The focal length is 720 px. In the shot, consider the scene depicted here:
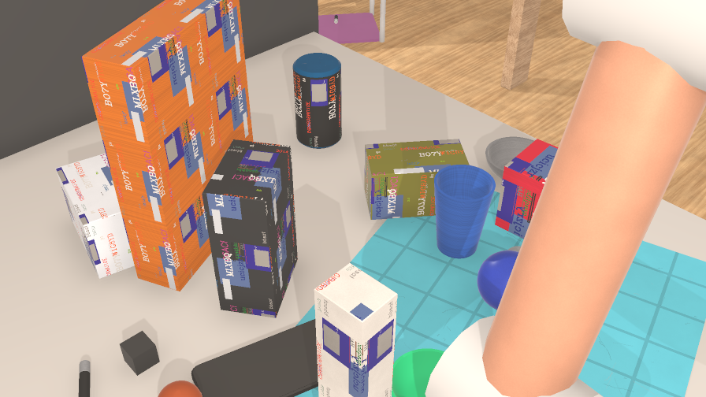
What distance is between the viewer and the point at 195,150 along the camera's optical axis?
2.517ft

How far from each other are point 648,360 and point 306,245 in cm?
39.8

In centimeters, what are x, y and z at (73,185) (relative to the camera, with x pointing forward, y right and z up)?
(82.8, -32.1, 1.5)

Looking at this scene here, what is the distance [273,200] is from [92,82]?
20.0 centimetres

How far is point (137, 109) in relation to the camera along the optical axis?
663 millimetres

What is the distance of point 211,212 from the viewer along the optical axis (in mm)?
700

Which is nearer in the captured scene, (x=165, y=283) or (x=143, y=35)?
(x=143, y=35)

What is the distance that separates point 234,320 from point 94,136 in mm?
434

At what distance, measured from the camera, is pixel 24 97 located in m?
0.992

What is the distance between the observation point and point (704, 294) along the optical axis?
80.9 centimetres

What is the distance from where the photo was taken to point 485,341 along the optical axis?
1.571 ft

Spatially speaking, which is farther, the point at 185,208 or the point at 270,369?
the point at 185,208

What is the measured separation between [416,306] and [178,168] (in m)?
0.296

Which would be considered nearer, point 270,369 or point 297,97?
point 270,369

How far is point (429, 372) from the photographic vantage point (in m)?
0.715

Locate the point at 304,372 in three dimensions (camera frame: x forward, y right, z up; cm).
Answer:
(71.3, -4.8, -17.2)

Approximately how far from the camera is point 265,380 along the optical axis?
0.705 m
